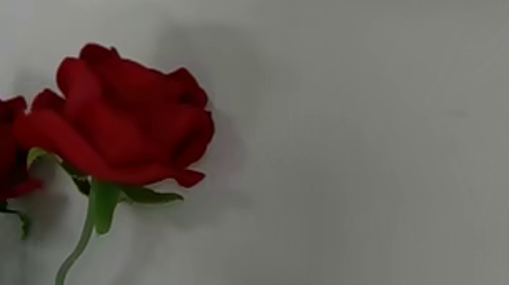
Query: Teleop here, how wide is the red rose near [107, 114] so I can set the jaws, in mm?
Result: 58 millimeters
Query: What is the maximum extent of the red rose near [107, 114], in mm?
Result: 86 millimeters
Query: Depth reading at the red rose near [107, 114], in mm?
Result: 295 millimeters
